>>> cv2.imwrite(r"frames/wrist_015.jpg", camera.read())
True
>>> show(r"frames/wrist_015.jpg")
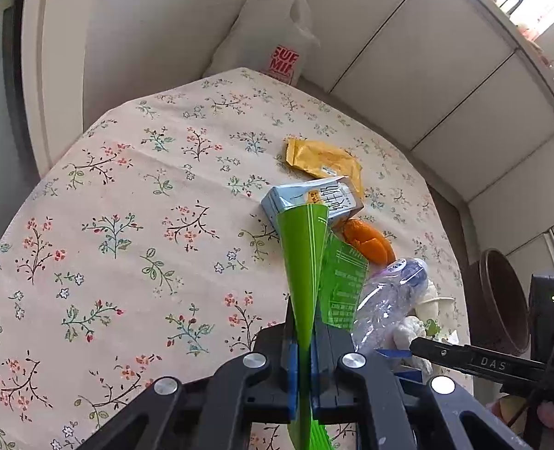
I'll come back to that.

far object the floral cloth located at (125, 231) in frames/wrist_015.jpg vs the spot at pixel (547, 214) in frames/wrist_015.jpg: spot at pixel (547, 214) in frames/wrist_015.jpg
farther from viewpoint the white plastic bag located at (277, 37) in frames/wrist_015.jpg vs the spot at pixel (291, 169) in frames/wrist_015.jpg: white plastic bag located at (277, 37) in frames/wrist_015.jpg
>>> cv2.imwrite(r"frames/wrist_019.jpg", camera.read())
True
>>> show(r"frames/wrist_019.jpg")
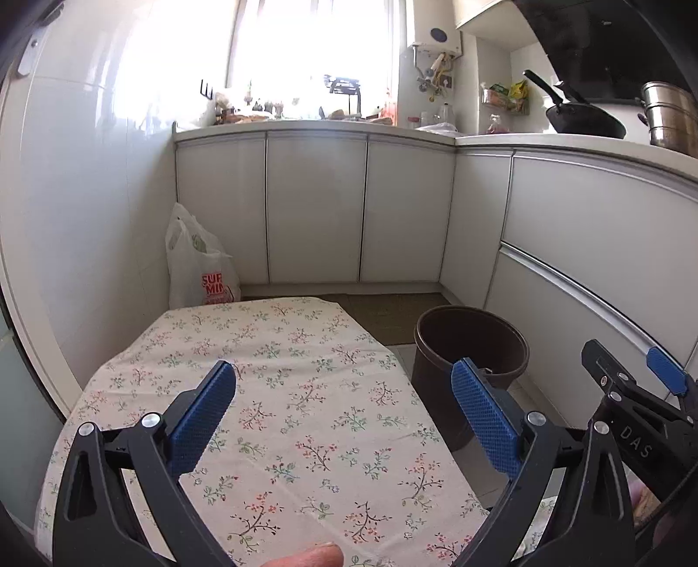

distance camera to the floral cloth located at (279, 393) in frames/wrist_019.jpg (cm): 39.7
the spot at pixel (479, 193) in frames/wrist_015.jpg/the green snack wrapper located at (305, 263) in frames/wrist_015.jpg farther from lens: spot at pixel (479, 193) in frames/wrist_015.jpg
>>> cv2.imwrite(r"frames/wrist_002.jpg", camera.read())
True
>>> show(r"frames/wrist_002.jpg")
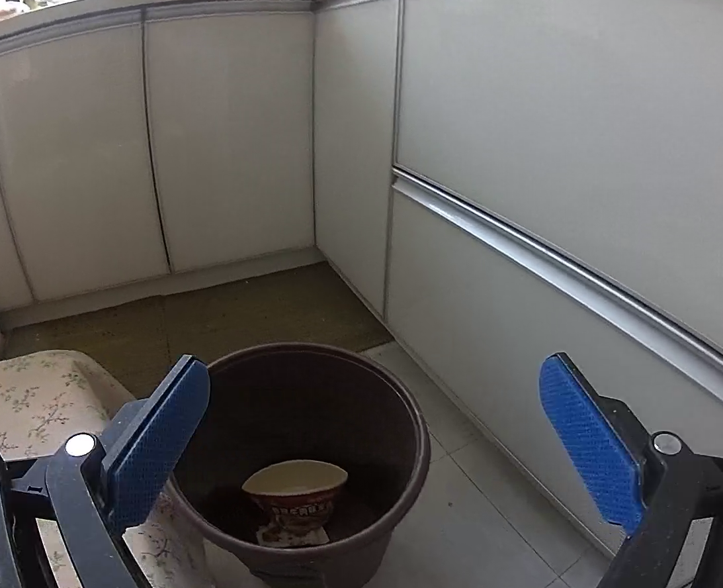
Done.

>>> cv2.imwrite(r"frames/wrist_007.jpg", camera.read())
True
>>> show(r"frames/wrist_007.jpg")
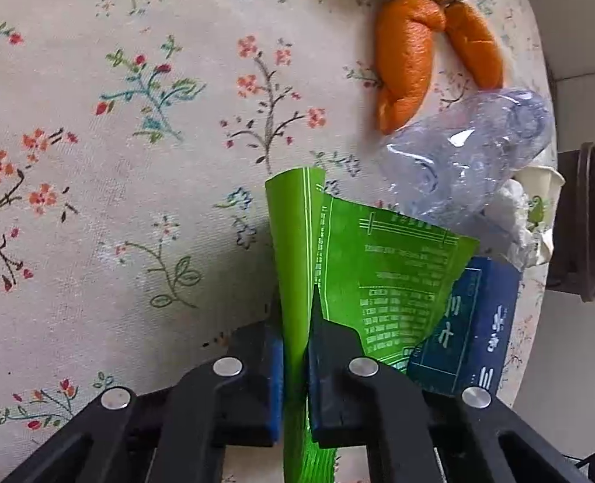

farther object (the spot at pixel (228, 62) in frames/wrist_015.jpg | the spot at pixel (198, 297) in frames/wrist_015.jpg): spot at pixel (228, 62) in frames/wrist_015.jpg
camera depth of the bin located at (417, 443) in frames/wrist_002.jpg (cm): 36.2
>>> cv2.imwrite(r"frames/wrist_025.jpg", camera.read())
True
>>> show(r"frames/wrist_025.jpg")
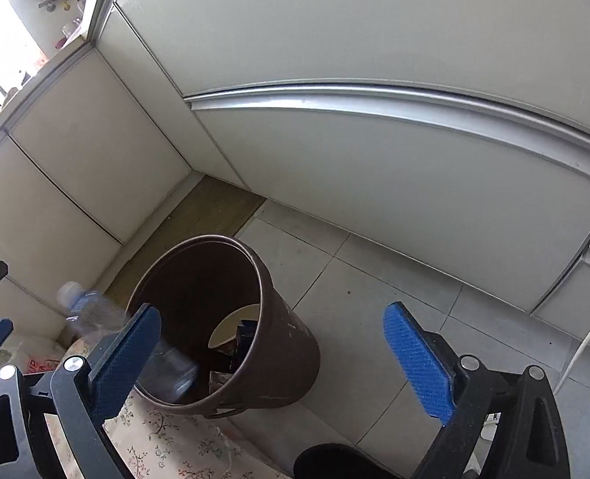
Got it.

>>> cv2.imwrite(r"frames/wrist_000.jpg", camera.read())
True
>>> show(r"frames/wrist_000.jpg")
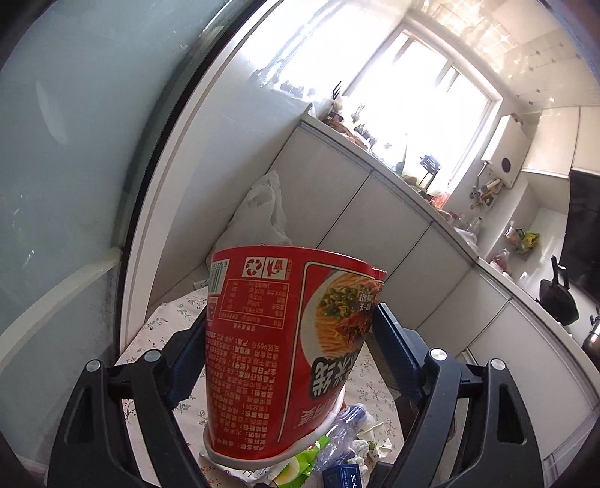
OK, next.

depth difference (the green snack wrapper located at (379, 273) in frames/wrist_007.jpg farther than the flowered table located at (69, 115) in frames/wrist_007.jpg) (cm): 4.0
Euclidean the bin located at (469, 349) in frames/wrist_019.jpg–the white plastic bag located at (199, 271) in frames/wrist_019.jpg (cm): 92.5
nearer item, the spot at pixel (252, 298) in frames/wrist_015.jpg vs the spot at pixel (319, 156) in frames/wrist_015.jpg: spot at pixel (252, 298) in frames/wrist_015.jpg
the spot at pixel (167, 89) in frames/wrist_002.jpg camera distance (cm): 74.5
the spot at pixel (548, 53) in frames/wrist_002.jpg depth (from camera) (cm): 33.2
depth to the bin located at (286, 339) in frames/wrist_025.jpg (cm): 35.1
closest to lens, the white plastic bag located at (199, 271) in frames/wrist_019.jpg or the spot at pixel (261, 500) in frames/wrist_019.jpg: spot at pixel (261, 500) in frames/wrist_019.jpg
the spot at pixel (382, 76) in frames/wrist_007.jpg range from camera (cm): 17.4
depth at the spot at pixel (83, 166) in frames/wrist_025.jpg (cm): 69.4
